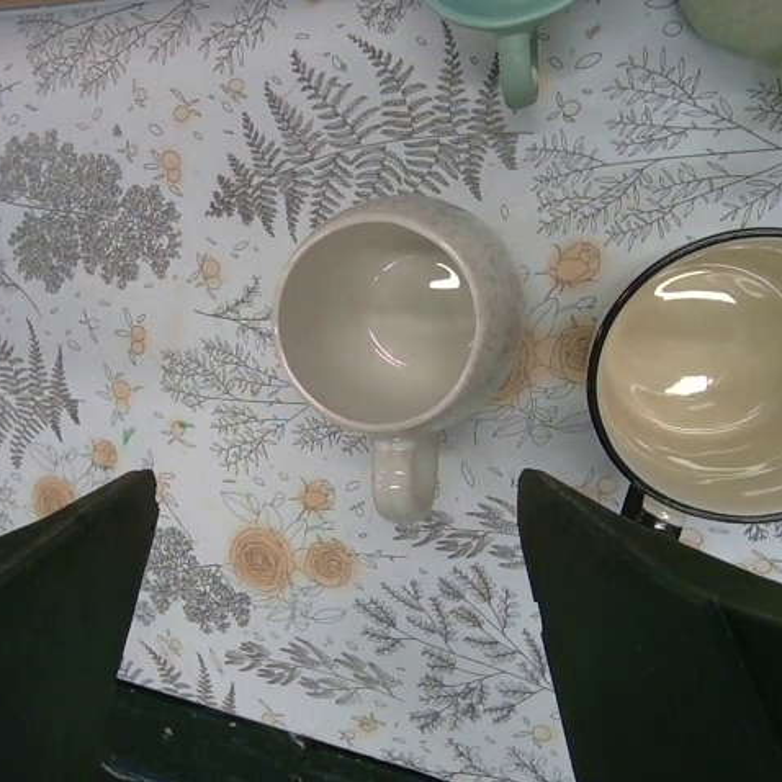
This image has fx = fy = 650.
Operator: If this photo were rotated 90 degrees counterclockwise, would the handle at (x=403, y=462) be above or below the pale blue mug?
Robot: Below.
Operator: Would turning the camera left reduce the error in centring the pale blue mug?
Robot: No.
